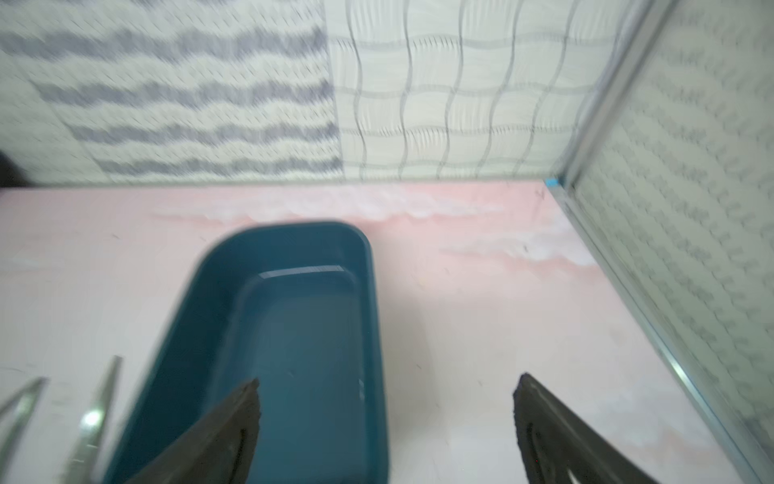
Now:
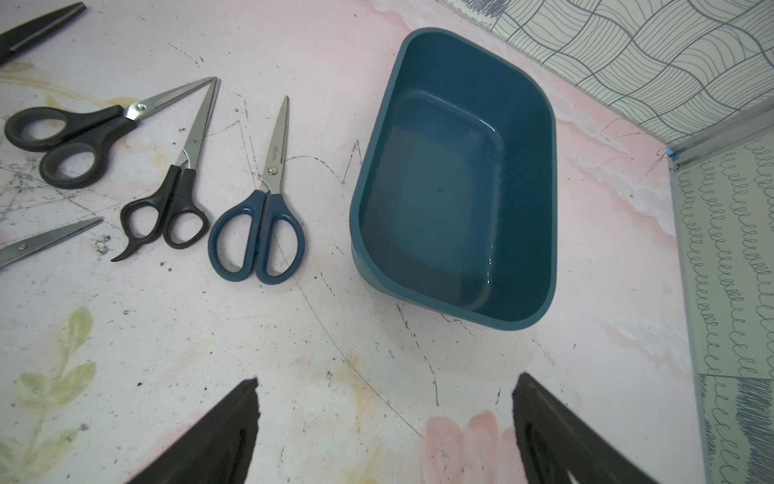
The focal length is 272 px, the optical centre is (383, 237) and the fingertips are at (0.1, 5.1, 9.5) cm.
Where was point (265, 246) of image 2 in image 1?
out of view
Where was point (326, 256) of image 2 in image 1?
out of view
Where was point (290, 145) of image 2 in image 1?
[114, 409]
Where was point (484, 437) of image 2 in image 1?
out of view
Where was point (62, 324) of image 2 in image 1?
out of view
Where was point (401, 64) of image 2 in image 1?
[188, 286]
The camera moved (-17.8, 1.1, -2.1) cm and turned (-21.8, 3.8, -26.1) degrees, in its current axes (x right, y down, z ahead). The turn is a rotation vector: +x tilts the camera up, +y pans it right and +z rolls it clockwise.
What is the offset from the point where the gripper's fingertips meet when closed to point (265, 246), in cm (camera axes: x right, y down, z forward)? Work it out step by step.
Same point in image 1: out of view, so can't triangulate
Depth by eye ≈ 20.7 cm
Right of the camera = (x − centre x) × depth ÷ focal length = (265 − 383) × 20.7 ÷ 272 = -9.0 cm
Down from the camera = (y − centre y) × depth ÷ focal length = (246 − 237) × 20.7 ÷ 272 = 0.7 cm
Offset = (right, down, depth) − fingertips = (-9.0, 0.7, 20.7) − (0.1, 5.1, 9.5) = (-9.1, -4.4, 11.2) cm
Between the fingers? no
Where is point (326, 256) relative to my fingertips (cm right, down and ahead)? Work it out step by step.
Same point in image 1: out of view, so can't triangulate
Depth by eye ≈ 23.0 cm
Right of the camera = (x − centre x) × depth ÷ focal length = (326 − 383) × 23.0 ÷ 272 = -4.8 cm
Down from the camera = (y − centre y) × depth ÷ focal length = (256 − 237) × 23.0 ÷ 272 = 1.6 cm
Offset = (right, down, depth) − fingertips = (-4.8, 1.6, 23.0) − (0.1, 5.1, 9.5) = (-4.9, -3.5, 13.5) cm
Between the fingers? no
